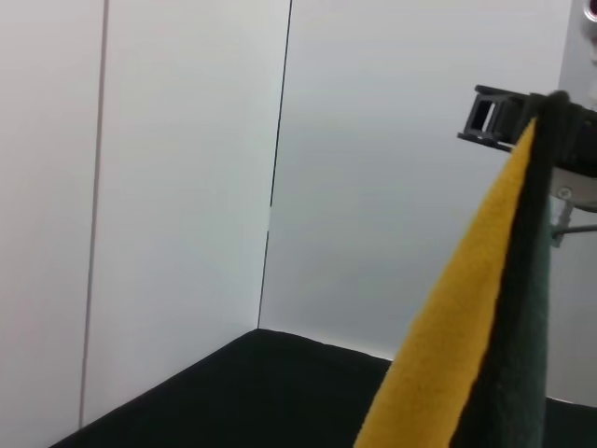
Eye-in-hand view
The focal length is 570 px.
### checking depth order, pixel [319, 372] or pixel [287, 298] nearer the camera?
Pixel [319, 372].

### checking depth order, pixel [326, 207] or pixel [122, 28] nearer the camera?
Pixel [122, 28].

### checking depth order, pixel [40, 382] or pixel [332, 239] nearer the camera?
Pixel [40, 382].

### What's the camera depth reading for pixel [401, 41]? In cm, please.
Around 79 cm.

